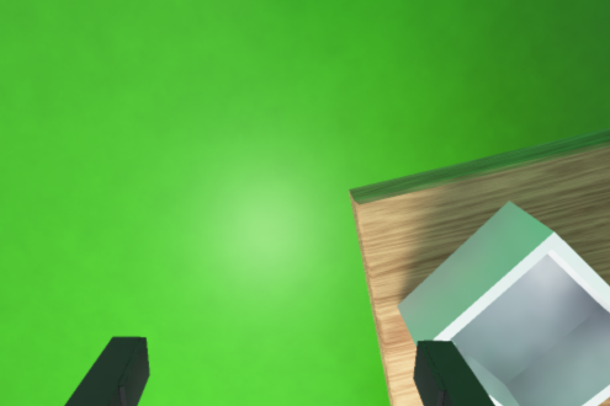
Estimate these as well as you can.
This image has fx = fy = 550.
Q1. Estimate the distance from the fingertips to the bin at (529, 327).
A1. approximately 0.265 meters

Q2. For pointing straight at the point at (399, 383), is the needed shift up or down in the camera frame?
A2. down

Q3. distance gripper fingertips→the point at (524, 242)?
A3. approximately 0.195 meters

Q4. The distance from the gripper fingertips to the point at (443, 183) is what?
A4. approximately 0.213 meters

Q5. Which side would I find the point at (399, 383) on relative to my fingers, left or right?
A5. right

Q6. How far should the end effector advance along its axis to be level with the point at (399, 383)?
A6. approximately 0.194 meters

